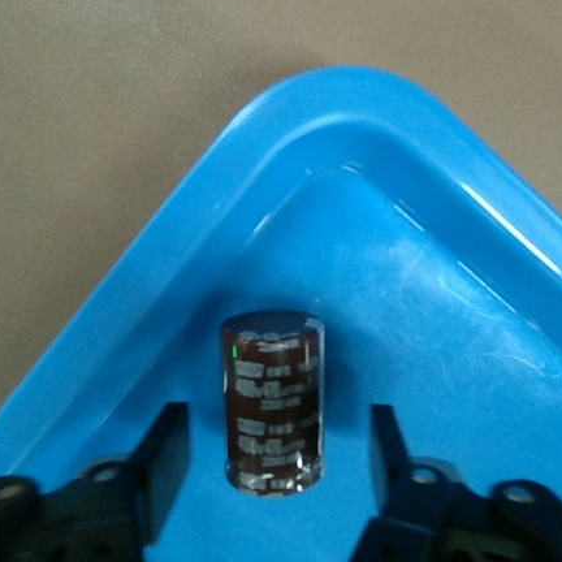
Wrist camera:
* **the electrolytic capacitor aperture needed:** 28 millimeters
